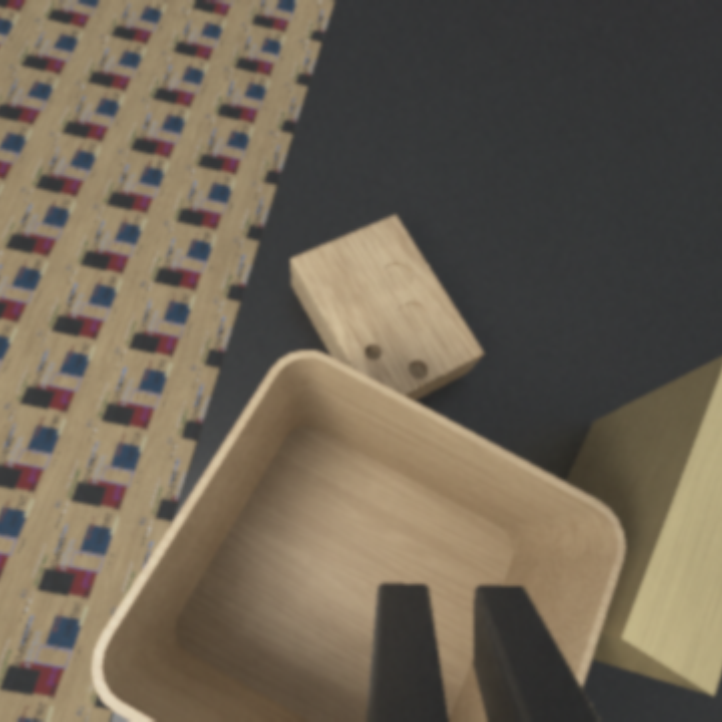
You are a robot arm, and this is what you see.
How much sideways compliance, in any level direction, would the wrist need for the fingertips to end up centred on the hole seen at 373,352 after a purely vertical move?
19 centimetres.
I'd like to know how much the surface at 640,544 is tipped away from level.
90°.
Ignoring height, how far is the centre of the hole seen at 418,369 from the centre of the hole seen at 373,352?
4 centimetres.
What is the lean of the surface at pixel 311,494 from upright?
90°.
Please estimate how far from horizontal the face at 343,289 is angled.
0°.
